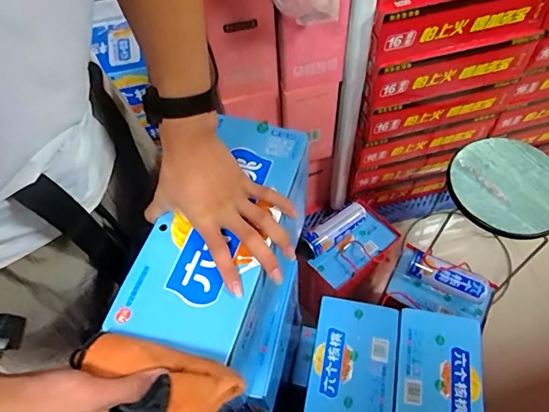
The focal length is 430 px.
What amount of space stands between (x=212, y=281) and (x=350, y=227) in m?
0.631

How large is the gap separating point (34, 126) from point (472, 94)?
1.035m

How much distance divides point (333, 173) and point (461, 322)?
628 mm

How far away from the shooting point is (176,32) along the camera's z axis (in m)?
0.391

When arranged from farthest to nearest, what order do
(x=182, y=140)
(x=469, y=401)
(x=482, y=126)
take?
1. (x=482, y=126)
2. (x=469, y=401)
3. (x=182, y=140)

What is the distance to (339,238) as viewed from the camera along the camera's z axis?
1047mm

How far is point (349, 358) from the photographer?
2.357ft

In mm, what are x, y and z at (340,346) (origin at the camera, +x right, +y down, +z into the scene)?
(111, 237, 729)

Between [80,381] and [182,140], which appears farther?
[182,140]

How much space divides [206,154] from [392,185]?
105.3 cm

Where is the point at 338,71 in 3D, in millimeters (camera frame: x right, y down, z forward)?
(141, -297, 958)

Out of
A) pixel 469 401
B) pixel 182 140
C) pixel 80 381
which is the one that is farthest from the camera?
pixel 469 401

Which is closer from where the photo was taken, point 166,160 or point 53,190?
point 53,190

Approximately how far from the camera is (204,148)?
46.8cm

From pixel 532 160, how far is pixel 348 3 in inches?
24.38

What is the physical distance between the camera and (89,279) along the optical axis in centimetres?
53.8

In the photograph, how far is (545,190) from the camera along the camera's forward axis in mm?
1020

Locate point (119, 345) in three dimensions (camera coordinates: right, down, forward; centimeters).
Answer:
(-14.3, 12.9, 40.7)

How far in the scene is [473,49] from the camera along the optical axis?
0.970 m

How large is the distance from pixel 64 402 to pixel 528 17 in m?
1.095

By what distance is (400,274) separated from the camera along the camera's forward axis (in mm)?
1032

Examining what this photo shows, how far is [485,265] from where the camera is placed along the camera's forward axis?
4.711 ft

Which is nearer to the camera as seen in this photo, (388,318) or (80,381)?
(80,381)
